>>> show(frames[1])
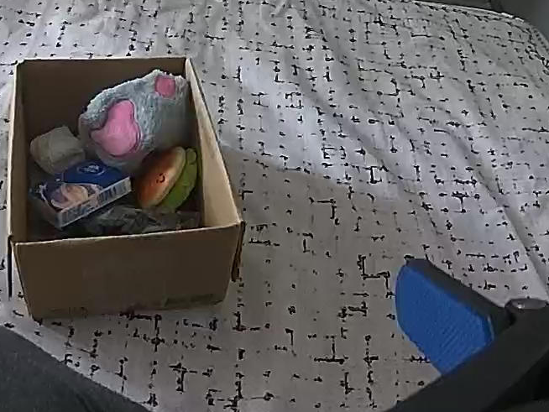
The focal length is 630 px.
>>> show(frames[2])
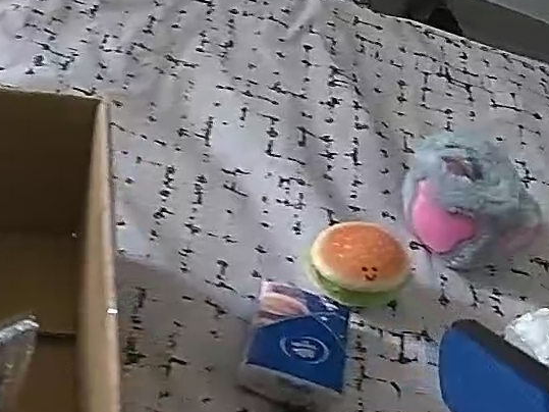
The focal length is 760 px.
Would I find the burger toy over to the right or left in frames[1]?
left
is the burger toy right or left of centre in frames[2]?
right
